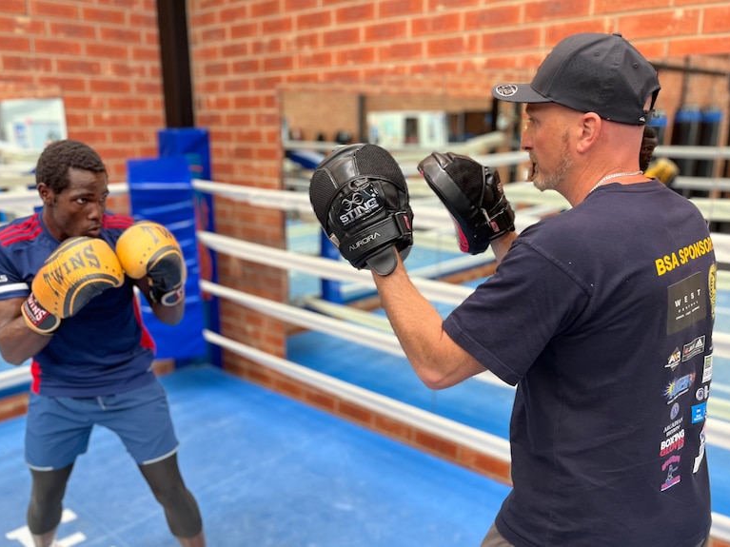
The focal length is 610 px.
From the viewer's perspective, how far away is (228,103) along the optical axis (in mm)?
3346

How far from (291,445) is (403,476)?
55cm

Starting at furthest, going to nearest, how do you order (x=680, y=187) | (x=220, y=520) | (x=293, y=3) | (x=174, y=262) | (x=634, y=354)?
(x=680, y=187) > (x=293, y=3) > (x=220, y=520) > (x=174, y=262) > (x=634, y=354)

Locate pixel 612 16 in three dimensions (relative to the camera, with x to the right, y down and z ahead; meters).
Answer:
(0.81, -0.84, 2.03)

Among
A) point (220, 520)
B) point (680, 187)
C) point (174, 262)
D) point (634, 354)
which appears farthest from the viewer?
point (680, 187)

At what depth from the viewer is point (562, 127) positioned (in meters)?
1.02

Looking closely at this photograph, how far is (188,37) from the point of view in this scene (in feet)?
11.2

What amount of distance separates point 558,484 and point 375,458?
5.79ft

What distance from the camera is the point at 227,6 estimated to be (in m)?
3.20

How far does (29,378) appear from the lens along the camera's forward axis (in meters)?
2.83

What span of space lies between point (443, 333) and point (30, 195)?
7.46ft

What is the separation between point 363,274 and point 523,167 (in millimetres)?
1764

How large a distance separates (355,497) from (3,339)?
4.65ft

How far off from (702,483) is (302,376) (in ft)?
6.19

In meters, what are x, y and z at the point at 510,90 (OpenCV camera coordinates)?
(0.25, -0.32, 1.07)

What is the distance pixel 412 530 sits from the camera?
222 centimetres

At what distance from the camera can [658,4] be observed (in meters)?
1.94

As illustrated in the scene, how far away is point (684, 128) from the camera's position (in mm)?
3128

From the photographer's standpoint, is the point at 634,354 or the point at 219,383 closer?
the point at 634,354

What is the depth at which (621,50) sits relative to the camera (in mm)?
980

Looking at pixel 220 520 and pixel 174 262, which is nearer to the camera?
pixel 174 262

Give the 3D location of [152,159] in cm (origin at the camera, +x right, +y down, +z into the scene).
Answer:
(-103, -55, 298)
